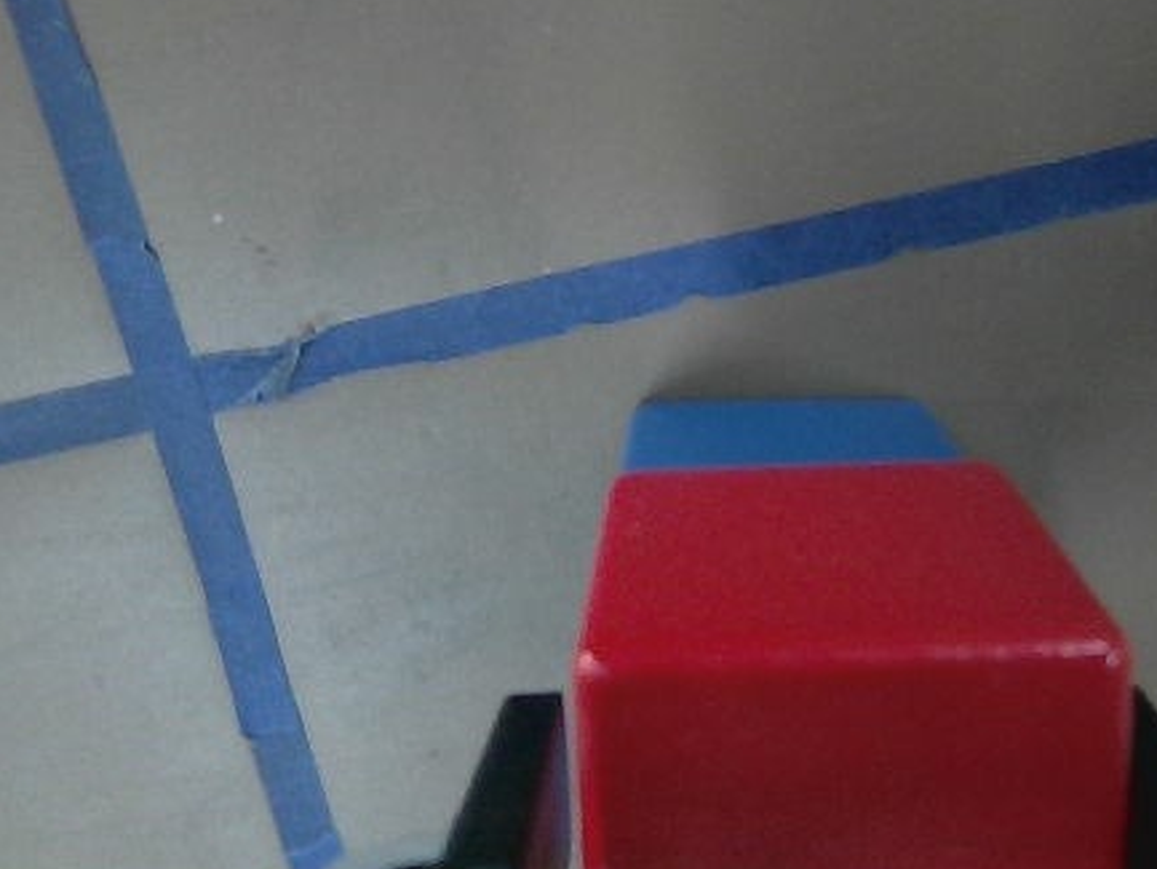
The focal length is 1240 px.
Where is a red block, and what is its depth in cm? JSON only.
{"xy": [848, 731], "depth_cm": 11.0}
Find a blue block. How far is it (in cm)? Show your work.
Location: (789, 431)
Opposite edges: (628, 437), (937, 426)
Size in pixels = √((937 - 628)² + (437 - 426)²) = 309 px
Actual size ≈ 4.8 cm
Distance = focal length × actual size / size in pixels = 1240 × 4.8 / 309 = 19.3 cm
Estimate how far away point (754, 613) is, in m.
0.116
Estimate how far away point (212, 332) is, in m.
0.199
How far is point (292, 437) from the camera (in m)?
0.203
